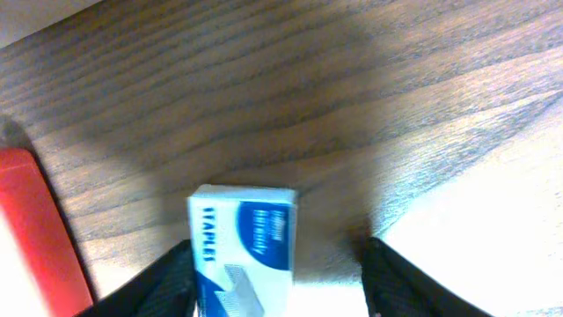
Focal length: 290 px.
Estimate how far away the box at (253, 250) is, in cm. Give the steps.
Real size ≈ 2.8 cm
Edges: (193, 250), (293, 250)
Apparent size = 293 - 193 = 100 px
Depth = focal length * real size / apparent size = 290 * 2.8 / 100 = 8.1 cm
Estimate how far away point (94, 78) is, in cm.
9.1
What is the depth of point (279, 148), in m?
0.091
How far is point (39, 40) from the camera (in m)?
0.090
